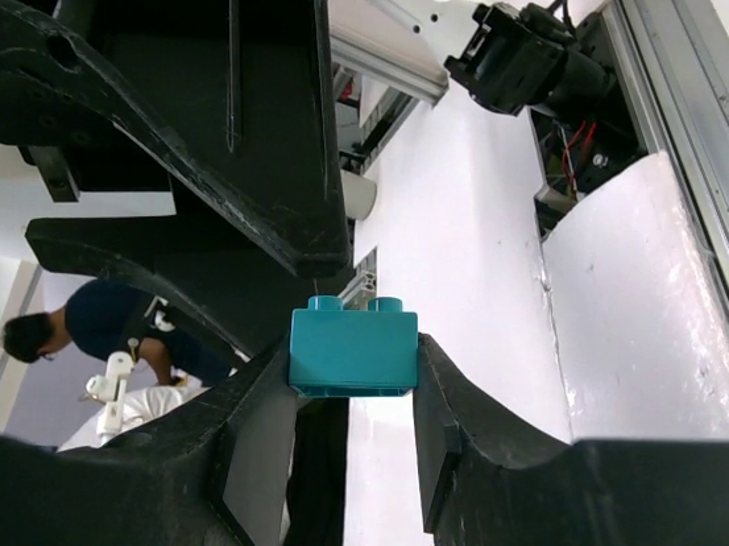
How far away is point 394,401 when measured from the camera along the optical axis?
718 millimetres

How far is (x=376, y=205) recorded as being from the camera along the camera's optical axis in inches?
38.01

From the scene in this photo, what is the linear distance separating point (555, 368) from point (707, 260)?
0.519 feet

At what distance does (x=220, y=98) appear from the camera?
12.9cm

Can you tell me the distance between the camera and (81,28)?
12.4 centimetres

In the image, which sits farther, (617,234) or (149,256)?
(617,234)

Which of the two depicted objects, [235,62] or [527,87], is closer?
[235,62]

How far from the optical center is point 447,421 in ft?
0.270

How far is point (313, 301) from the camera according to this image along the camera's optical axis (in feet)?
0.433

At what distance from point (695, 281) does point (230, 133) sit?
1.164 ft

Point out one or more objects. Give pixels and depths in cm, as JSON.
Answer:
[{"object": "teal brick", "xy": [353, 348], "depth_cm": 12.6}]

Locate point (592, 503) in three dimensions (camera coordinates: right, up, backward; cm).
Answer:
(1.4, -1.5, -3.2)

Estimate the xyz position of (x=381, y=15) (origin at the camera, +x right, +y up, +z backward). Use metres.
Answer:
(0.025, 0.377, -0.754)

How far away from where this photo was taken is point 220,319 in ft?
0.541

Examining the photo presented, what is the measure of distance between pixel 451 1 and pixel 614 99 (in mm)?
177

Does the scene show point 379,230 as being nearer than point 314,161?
No

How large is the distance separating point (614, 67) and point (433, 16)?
184mm

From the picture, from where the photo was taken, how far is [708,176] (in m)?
0.379
